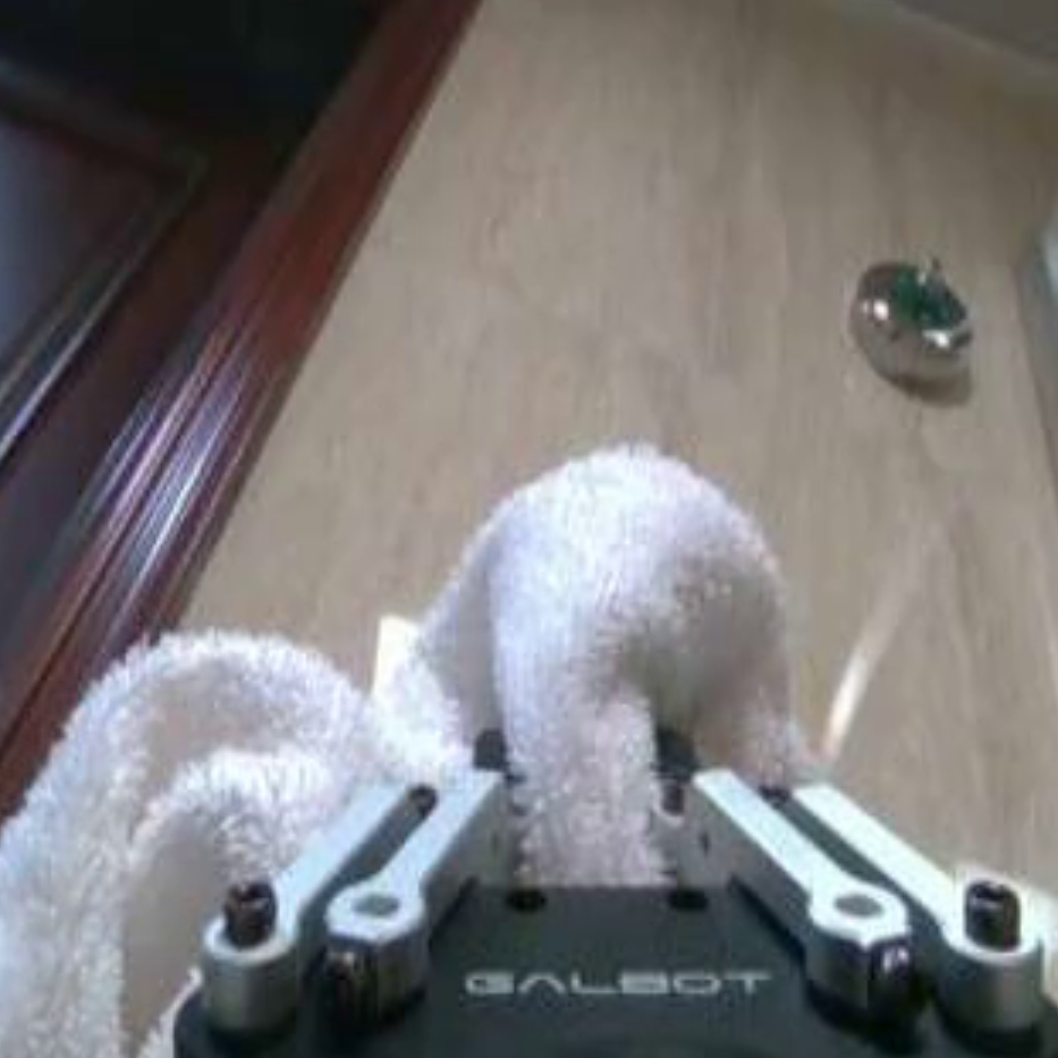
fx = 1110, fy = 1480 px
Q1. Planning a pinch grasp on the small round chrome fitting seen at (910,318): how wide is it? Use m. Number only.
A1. 0.094

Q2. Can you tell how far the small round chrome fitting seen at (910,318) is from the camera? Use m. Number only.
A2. 0.845

